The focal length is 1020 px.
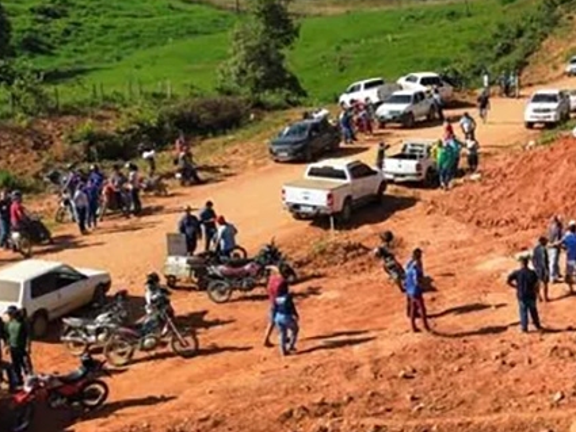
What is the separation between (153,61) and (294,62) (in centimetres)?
951

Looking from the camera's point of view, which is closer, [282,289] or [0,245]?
[282,289]

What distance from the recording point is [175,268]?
2253 centimetres

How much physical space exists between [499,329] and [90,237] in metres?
12.9

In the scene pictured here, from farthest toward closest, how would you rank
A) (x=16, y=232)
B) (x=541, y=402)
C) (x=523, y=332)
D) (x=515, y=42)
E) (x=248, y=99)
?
(x=515, y=42) → (x=248, y=99) → (x=16, y=232) → (x=523, y=332) → (x=541, y=402)

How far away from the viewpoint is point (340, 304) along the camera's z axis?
20.8 metres

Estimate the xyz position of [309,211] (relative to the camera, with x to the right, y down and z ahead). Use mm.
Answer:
(571, -106, 26251)

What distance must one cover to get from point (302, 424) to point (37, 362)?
6905 mm

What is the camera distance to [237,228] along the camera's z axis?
1064 inches

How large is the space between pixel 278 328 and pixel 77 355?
12.8ft

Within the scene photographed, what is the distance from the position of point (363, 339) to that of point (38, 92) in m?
25.7

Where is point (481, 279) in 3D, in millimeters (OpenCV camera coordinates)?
(4027, 1323, 20992)

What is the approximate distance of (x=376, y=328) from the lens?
19.0 metres

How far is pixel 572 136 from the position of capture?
91.5 ft

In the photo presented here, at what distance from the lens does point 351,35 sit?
78952mm

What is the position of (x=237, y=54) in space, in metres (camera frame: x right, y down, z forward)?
(-2.28, -7.46, 47.60)

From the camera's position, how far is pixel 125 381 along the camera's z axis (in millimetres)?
17760

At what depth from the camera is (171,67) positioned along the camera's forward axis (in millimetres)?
66628

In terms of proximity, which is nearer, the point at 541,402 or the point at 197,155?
the point at 541,402

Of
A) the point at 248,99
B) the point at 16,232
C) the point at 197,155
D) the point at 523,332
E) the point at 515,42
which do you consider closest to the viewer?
the point at 523,332

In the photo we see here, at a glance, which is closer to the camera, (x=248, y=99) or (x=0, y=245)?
(x=0, y=245)

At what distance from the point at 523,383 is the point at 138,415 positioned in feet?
19.3

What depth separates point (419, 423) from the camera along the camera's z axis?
13.6 metres
